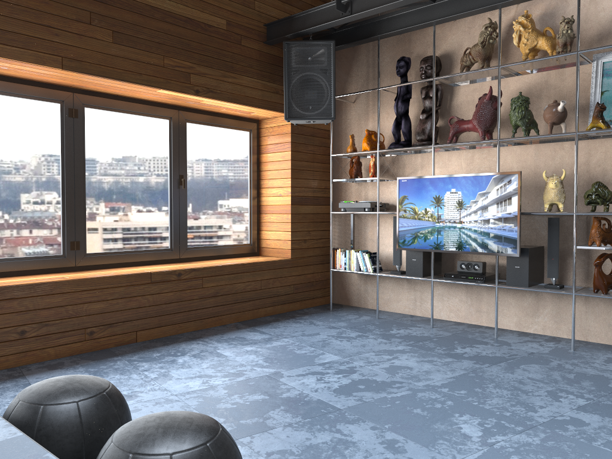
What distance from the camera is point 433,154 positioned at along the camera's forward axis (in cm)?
452

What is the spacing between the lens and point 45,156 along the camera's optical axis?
3.97 metres

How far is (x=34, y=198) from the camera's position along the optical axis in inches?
154

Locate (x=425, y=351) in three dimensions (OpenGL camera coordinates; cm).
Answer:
(86, -88, -378)

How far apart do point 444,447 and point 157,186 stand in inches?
132

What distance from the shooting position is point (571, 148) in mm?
4132

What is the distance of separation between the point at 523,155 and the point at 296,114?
1956mm

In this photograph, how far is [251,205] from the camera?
5493 millimetres

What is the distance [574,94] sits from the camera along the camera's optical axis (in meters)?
4.11

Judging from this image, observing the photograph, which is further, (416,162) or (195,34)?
(416,162)

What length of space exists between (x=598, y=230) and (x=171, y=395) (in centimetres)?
305

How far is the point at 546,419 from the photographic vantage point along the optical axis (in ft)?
8.39

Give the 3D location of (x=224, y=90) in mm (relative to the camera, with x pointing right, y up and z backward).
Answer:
(-710, 1200, -4614)

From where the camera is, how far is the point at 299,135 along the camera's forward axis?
534cm

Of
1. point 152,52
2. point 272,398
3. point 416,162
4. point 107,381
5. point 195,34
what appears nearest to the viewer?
point 107,381

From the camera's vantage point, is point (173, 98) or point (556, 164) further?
point (173, 98)

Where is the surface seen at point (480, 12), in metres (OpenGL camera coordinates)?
(1.38, 1.70, -4.18)

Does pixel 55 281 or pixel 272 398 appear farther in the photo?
pixel 55 281

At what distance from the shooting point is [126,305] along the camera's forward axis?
13.0 ft

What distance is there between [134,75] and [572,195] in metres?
3.49

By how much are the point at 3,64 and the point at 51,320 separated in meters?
1.71

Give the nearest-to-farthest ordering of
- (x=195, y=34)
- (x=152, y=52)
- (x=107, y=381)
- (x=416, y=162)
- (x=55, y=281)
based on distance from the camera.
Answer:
(x=107, y=381) → (x=55, y=281) → (x=152, y=52) → (x=195, y=34) → (x=416, y=162)

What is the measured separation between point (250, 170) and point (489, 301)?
2.65 m
